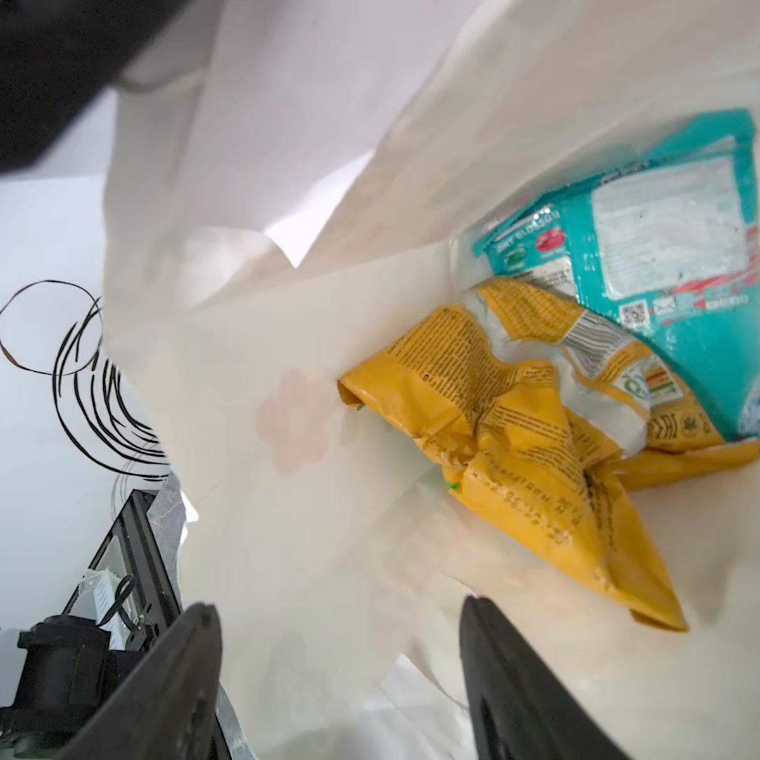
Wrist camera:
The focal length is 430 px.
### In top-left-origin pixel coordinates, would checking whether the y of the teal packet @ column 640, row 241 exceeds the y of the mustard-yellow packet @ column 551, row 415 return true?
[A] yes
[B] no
B

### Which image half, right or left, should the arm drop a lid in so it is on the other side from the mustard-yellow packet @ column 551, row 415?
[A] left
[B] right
A

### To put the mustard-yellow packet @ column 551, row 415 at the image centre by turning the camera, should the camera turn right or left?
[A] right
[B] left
A

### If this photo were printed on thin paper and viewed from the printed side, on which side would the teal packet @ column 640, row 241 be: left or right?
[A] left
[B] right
B

